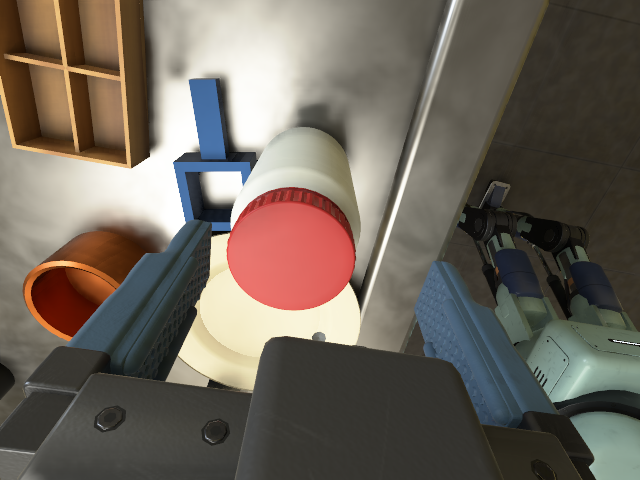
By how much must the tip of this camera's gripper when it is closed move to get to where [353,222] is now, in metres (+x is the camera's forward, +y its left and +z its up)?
(0.050, -0.020, 0.023)

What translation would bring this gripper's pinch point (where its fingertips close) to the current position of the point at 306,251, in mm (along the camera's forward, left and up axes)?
(27, 7, 7)

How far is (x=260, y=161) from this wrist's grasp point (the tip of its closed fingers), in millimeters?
114

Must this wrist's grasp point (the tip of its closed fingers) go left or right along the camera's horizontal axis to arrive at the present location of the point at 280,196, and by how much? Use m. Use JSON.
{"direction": "left", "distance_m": 0.019}

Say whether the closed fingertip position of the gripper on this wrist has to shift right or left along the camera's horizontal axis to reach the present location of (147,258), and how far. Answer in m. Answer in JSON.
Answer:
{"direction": "left", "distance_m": 0.056}

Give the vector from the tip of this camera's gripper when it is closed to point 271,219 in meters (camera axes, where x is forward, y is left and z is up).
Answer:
(0.018, 0.024, 0.023)

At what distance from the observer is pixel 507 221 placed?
87.6 cm

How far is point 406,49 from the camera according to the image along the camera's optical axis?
273mm

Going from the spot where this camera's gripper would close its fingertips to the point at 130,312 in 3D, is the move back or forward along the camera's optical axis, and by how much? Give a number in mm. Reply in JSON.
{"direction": "back", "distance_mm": 64}

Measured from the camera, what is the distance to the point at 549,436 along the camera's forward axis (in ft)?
0.242

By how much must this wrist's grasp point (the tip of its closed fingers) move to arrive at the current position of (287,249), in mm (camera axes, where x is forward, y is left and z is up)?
(26, 17, 8)

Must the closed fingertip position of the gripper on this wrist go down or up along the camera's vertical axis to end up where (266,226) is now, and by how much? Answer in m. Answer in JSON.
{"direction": "up", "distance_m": 0.019}

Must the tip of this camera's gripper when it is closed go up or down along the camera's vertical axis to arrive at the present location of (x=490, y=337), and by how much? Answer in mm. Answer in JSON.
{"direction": "down", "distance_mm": 19}

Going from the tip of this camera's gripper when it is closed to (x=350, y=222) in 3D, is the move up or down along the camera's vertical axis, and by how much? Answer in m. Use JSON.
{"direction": "up", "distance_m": 0.023}

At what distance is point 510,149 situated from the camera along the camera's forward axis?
1.225 m

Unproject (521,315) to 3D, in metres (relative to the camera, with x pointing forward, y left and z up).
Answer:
(0.704, -0.399, -0.149)

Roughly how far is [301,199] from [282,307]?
6.6 centimetres

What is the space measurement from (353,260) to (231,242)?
2.51 inches

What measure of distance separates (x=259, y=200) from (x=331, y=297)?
0.066 m

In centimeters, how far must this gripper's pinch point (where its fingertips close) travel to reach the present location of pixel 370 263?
20.1
